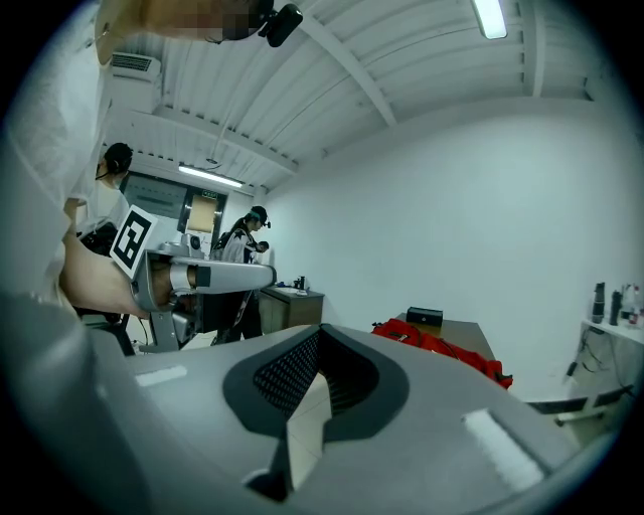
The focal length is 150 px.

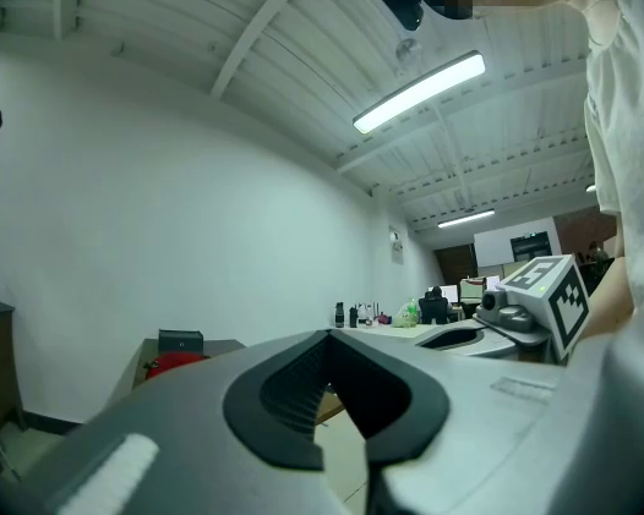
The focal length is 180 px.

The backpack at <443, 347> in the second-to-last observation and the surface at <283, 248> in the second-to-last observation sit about eight feet from each other.
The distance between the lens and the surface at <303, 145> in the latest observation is seven feet.
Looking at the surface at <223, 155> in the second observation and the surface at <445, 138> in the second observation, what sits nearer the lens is the surface at <223, 155> in the second observation.
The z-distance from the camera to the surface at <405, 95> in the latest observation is three feet.
